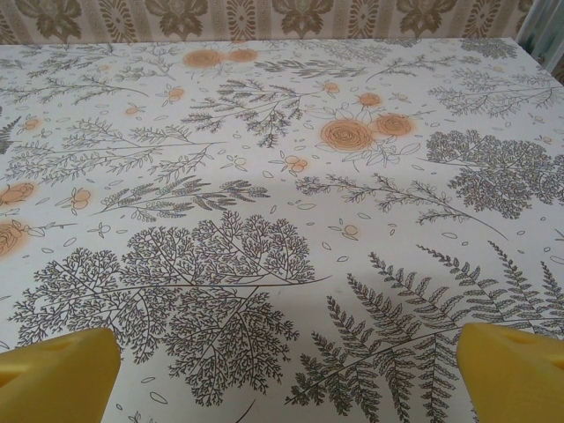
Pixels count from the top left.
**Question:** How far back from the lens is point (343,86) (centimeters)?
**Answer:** Maybe 31.4 cm.

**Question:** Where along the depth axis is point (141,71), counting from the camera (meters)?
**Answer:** 0.332 m from the camera.

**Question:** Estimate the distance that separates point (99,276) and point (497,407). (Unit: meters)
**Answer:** The distance is about 0.186 m.

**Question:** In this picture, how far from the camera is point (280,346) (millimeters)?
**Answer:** The camera is 162 mm from point (280,346).

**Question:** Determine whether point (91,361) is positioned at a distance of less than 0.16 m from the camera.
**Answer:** Yes

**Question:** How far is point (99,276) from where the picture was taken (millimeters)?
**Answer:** 187 mm from the camera.

